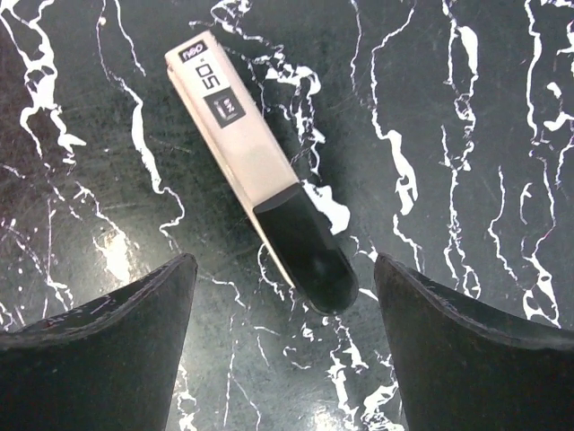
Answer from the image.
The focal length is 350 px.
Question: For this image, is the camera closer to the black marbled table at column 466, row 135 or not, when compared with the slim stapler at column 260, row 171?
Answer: No.

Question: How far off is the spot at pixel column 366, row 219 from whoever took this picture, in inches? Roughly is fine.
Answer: 9 in.

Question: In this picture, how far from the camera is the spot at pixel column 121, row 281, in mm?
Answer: 206 mm.

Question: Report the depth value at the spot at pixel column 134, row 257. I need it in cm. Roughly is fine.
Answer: 20 cm.

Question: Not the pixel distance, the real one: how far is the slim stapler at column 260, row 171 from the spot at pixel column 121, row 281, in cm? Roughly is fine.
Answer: 11 cm.

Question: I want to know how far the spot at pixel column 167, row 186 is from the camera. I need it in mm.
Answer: 200 mm.

